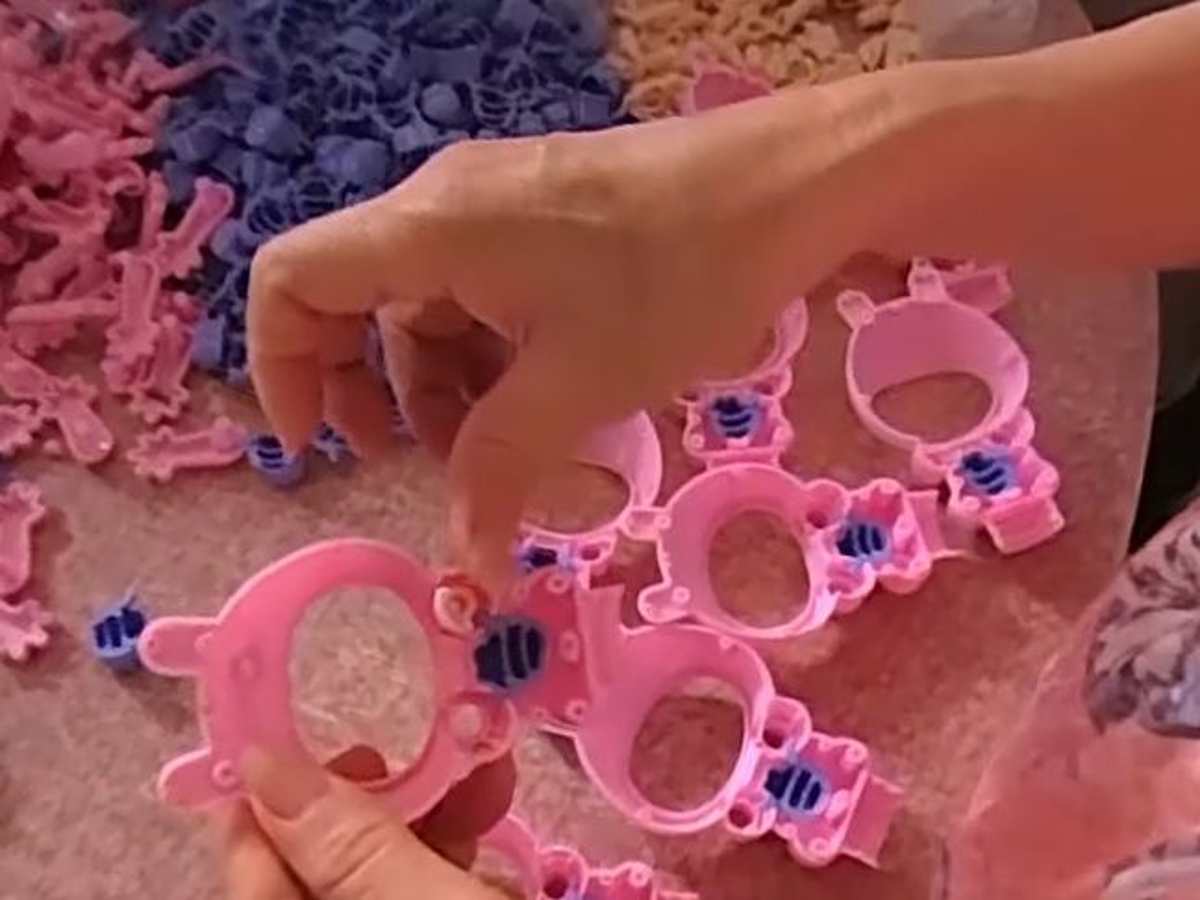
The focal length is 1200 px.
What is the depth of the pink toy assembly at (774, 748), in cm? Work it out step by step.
Endpoints: (577, 729), (899, 800)
Actual span ≈ 9.7 cm
Span in pixels = √((899 - 577)² + (800 - 729)²) = 330 px
Depth = focal length × actual span / span in pixels = 1200 × 9.7 / 330 = 35.3 cm
